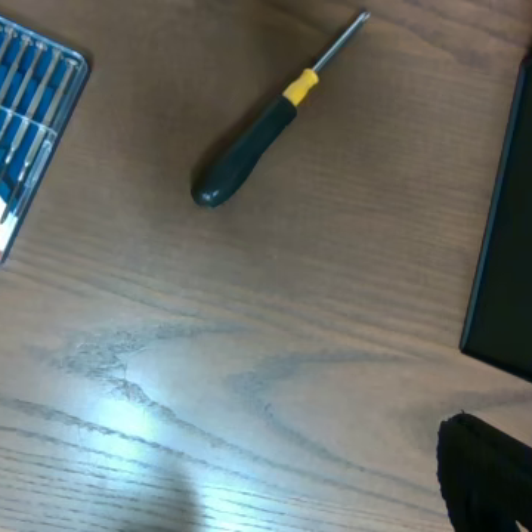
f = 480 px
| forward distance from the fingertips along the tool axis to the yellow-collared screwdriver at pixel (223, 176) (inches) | 8 |
